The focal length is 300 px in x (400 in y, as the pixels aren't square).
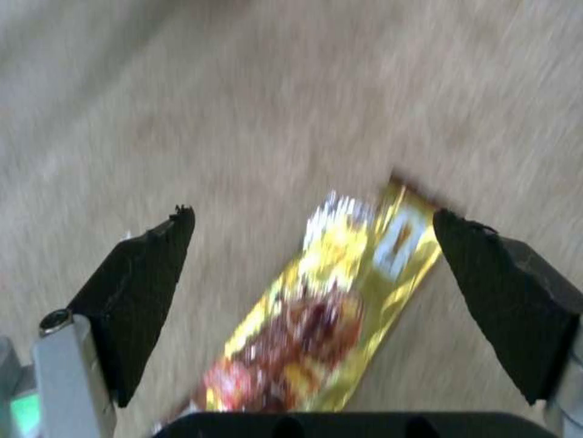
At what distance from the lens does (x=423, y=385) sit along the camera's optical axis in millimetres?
151

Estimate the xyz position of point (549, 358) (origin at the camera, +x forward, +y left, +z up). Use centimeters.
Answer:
(7.3, -6.3, -2.5)

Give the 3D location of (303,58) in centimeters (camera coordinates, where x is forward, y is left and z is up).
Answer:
(23.9, -1.0, 9.9)

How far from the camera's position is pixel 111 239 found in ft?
0.720

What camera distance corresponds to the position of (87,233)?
0.226 m

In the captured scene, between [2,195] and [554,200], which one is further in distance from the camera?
[2,195]

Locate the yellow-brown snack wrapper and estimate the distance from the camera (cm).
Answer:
[322, 305], 16.0 cm

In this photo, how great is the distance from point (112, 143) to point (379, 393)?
0.822 ft

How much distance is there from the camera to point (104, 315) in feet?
0.222

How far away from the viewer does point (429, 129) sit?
0.196m

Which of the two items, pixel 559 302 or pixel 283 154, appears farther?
pixel 283 154

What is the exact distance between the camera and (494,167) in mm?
179

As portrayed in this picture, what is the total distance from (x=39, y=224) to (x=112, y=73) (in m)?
0.121

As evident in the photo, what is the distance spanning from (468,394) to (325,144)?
0.138 metres

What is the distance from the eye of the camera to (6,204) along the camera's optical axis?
0.253 metres

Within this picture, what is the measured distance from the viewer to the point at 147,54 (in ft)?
0.921

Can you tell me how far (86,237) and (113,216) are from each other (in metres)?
0.023

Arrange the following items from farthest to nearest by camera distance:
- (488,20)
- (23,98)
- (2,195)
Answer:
(23,98), (2,195), (488,20)
